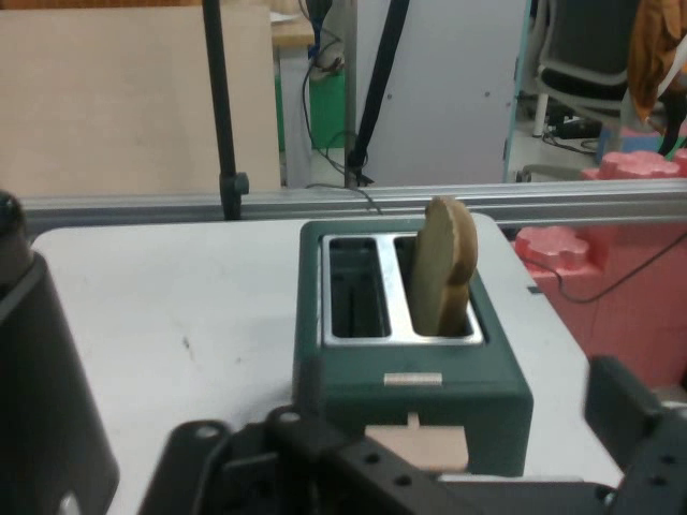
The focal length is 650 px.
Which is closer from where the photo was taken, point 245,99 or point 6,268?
point 6,268

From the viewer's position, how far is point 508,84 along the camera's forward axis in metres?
1.214

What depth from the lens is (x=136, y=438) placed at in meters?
0.531

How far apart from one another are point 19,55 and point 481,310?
3.037 feet

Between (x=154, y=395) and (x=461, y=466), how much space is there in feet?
1.137

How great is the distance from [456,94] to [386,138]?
15.2 cm

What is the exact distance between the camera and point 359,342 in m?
0.371

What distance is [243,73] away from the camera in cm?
106.5

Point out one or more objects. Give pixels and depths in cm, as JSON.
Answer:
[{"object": "green toaster", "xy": [412, 366], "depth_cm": 35.2}]

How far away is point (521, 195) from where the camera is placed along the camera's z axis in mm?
1094

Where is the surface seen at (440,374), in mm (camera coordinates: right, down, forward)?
(51, 63, 346)

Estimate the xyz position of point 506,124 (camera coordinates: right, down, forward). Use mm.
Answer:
(312, -254, 1253)

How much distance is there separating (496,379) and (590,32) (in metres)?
1.650

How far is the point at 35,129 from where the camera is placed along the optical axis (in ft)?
3.507

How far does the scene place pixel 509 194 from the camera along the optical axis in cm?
109.7

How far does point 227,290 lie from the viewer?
730mm

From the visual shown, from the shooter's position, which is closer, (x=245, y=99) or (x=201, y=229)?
(x=201, y=229)

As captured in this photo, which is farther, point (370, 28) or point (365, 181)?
point (365, 181)
